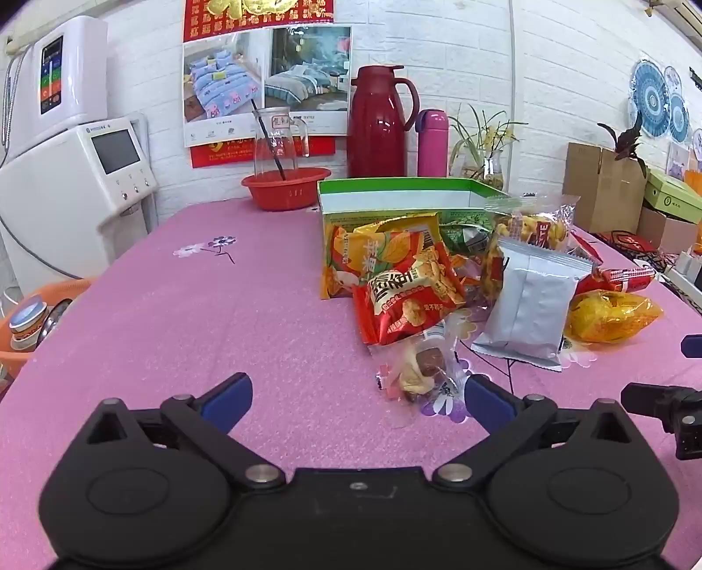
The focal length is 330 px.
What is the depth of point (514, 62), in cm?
60.9
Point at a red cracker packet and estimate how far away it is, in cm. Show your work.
Location: (406, 299)
Edges: (359, 322), (455, 274)
Span in the image = sqrt((455 - 359)^2 + (322 - 274)^2) = 107 px
Actual span: about 8.6 cm
Distance = focal length * actual span / span in the image = 330 * 8.6 / 107 = 26.5 cm
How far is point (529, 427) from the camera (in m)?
0.072
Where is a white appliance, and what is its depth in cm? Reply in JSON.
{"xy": [101, 218], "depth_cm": 49.0}
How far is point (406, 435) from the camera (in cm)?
18.3
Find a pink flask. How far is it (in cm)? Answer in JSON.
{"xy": [432, 121], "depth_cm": 55.8}
